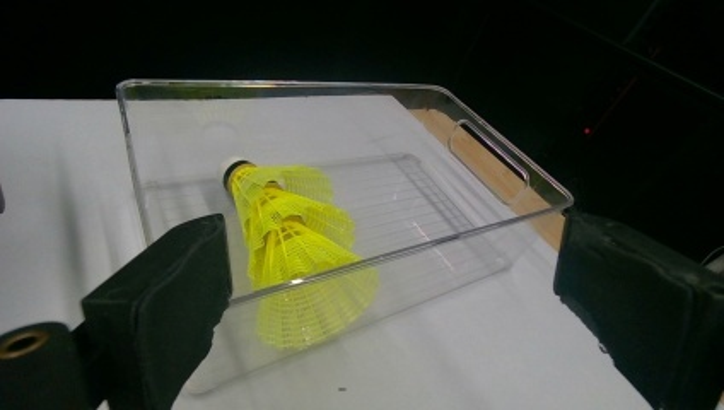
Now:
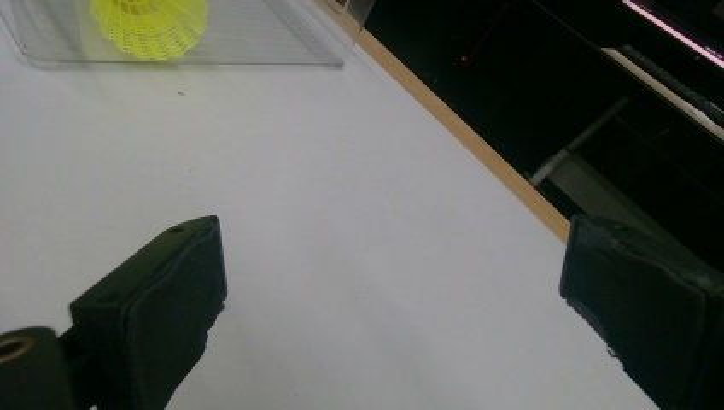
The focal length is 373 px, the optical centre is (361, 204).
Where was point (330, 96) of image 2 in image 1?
[507, 329]
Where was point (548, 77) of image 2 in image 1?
[713, 155]
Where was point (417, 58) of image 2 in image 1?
[537, 140]
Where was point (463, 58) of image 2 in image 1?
[586, 131]
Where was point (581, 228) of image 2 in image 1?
on the gripper
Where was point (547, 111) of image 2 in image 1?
[713, 195]
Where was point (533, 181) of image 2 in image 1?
hidden
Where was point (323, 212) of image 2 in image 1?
out of view
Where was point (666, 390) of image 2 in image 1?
on the gripper
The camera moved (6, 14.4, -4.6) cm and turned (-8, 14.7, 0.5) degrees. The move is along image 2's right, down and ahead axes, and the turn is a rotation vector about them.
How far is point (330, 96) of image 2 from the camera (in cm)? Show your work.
In image 1: (507, 329)
Lens distortion: small
Without the rotation = (507, 329) rotated by (8, -14.7, -0.5) degrees = (402, 267)
Parallax in y = 267 - 96 = 171 px
Pixels from centre = 267 - 204 = 63 px
Depth = (focal length * move down - pixels from centre * move ahead) / parallax = (373 * 14.4 - 63 * (-4.6)) / 171 = (5371.2 - (-289.8)) / 171 = 5661 / 171 = 33.1 cm
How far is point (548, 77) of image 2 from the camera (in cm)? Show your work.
In image 1: (713, 155)
Lens distortion: small
Without the rotation = (713, 155) rotated by (8, -14.7, -0.5) degrees = (570, 112)
Parallax in y = 112 - 77 = 35 px
Pixels from centre = 112 - 204 = -92 px
Depth = (focal length * move down - pixels from centre * move ahead) / parallax = (373 * 14.4 - (-92) * (-4.6)) / 35 = (5371.2 - 423.2) / 35 = 4948 / 35 = 141.4 cm
